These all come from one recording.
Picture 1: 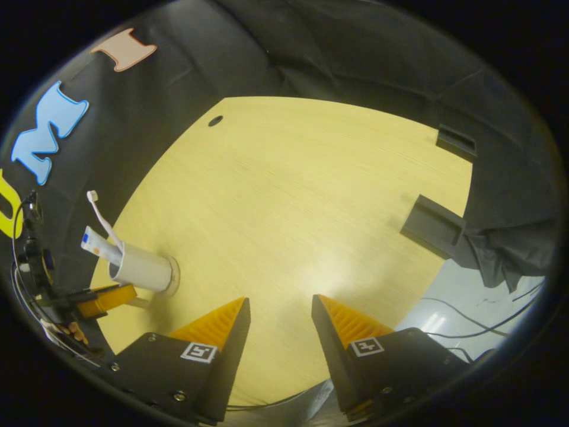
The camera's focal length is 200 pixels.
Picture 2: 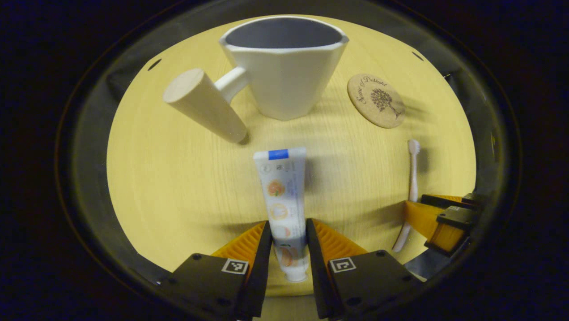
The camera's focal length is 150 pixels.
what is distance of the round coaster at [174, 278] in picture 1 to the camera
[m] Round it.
0.27 meters, roughly.

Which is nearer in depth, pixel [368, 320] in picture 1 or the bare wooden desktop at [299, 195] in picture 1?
Pixel [368, 320] in picture 1 is nearer the lens.

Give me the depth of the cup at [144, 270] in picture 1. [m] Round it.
0.22 meters, roughly.

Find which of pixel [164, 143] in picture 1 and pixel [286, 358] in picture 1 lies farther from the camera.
That's pixel [164, 143] in picture 1.

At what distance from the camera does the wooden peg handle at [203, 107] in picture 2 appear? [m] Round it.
Depth: 0.06 meters.

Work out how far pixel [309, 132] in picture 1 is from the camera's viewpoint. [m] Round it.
Estimated at 0.32 meters.

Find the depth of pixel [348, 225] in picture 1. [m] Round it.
The depth is 0.22 meters.

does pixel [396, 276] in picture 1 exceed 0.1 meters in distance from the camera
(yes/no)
yes

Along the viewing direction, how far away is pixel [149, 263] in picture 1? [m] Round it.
Looks like 0.24 meters.

